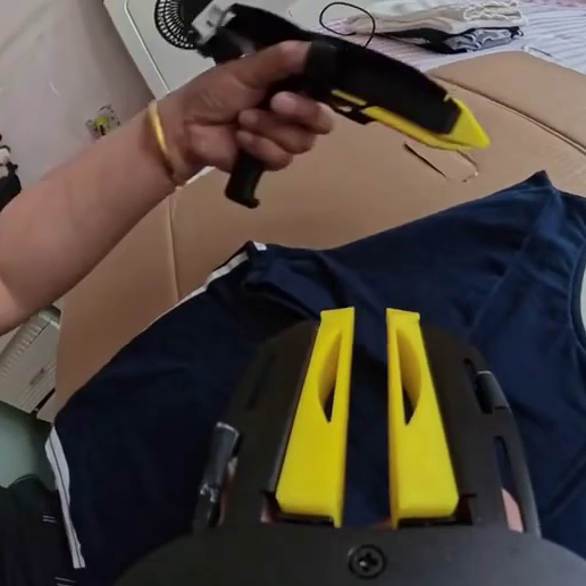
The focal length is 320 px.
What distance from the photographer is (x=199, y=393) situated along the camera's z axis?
41.1 cm

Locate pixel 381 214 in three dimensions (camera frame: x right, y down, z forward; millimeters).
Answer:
(136, -127, 484)

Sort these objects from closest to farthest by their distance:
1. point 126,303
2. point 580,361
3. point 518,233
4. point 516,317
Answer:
point 580,361, point 516,317, point 518,233, point 126,303

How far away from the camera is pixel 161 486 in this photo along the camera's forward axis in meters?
0.359

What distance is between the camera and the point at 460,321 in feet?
1.046

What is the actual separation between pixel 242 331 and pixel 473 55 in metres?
1.149

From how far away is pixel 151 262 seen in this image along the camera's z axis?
665mm

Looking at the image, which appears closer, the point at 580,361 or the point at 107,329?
the point at 580,361

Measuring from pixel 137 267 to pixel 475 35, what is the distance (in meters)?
1.307

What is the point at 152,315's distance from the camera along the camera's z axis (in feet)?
1.866

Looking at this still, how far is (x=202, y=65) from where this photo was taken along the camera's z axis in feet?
4.423

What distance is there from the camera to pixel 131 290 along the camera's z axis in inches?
25.37

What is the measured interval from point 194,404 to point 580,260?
542 mm

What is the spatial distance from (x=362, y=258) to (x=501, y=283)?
0.181 metres

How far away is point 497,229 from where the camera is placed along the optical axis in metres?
0.356

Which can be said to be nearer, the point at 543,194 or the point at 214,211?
the point at 543,194

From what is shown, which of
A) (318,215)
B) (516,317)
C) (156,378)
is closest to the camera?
(516,317)

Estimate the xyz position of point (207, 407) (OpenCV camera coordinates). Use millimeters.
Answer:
(-115, 143, 394)

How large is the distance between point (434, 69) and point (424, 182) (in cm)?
56.8

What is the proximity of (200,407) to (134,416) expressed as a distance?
0.128 metres

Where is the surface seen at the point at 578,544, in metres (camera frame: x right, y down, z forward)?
(0.240, 0.228, 0.146)

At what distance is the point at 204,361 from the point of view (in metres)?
0.438

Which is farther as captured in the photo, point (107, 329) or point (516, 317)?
point (107, 329)
